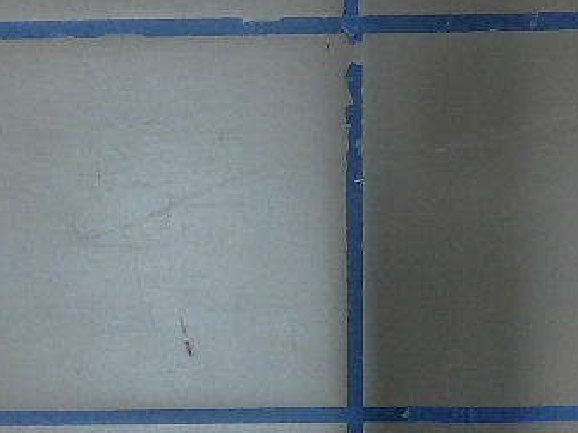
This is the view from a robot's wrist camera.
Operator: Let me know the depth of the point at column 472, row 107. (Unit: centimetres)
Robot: Depth: 45.7 cm.
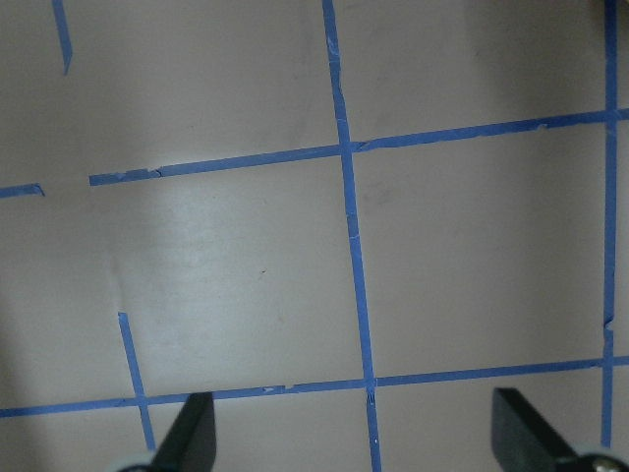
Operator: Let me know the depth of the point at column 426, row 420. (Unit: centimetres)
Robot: Depth: 47.5 cm.
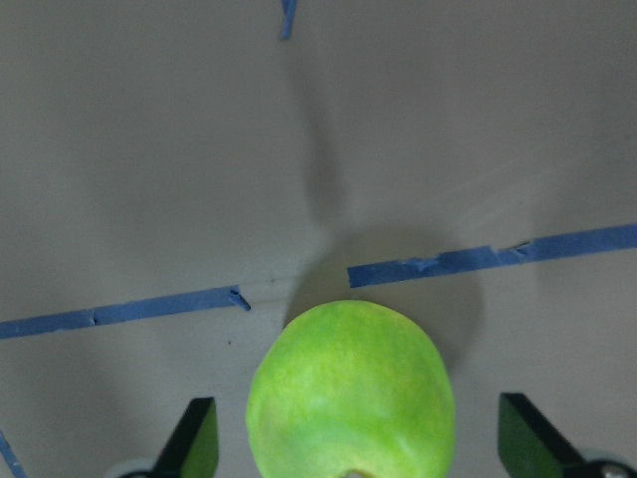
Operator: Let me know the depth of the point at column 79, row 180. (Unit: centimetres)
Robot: Depth: 20.6 cm.
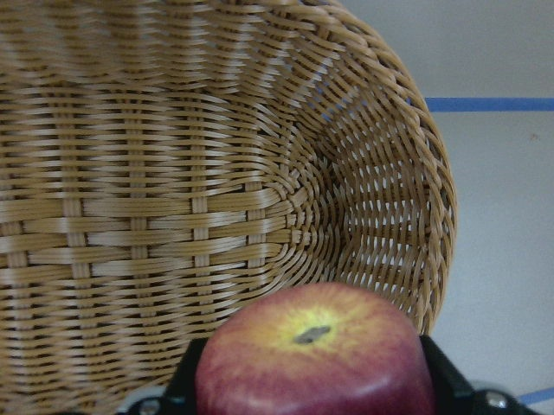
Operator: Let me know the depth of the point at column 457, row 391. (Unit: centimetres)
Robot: Depth: 11.2 cm.
